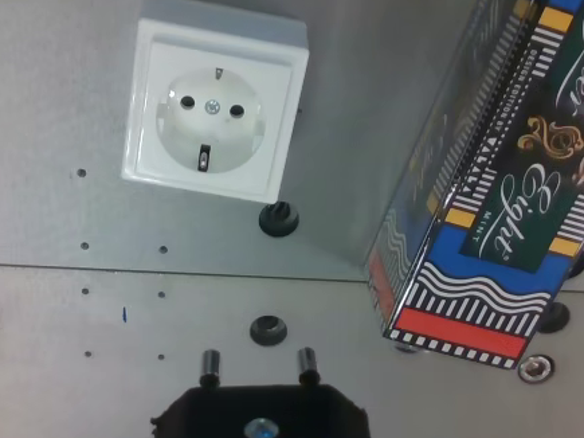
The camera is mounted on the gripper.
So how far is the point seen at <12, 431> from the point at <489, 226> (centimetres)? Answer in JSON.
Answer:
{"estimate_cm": 26.1}
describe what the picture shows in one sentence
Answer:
A white power socket and a colourful After Eight style mint box are on a grey metal surface with small holes, with two metal pins on a black gripper at the bottom edge.
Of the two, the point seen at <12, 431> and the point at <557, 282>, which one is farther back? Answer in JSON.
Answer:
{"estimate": "point seen at <12, 431>"}
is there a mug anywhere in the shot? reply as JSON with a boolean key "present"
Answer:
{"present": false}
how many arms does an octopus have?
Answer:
eight
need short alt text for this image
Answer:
Wall socket and mint box on metal surface
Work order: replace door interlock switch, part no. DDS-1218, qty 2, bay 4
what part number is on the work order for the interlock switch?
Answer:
DDS-1218
